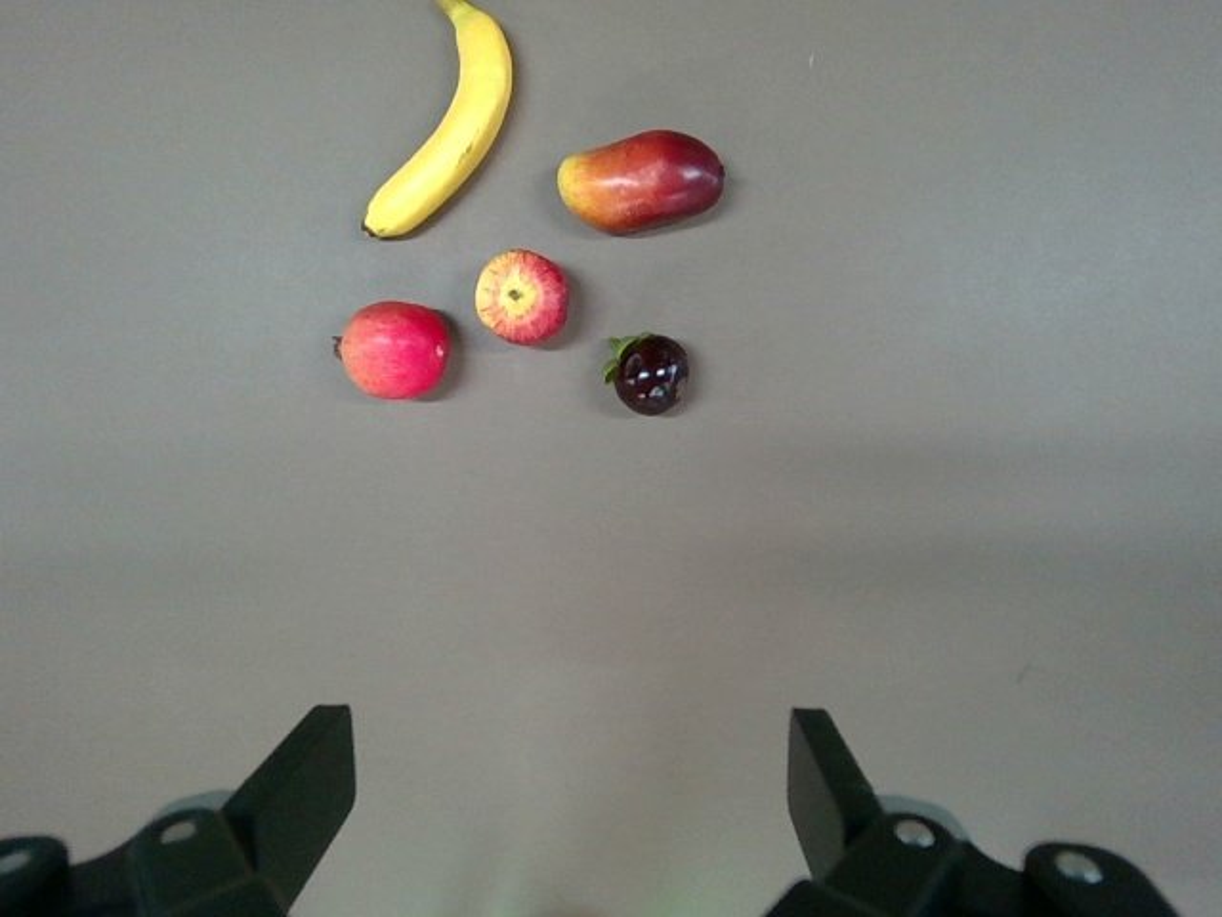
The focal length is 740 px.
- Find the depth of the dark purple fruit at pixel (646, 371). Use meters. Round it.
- about 0.55 m
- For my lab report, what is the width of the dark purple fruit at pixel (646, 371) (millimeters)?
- about 63 mm
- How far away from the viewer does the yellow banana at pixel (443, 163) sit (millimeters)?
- about 552 mm
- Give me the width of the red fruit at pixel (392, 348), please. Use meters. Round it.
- about 0.08 m
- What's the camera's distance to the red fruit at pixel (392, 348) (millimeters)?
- about 543 mm
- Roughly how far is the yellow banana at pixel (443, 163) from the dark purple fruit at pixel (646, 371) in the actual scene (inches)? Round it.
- about 9 in
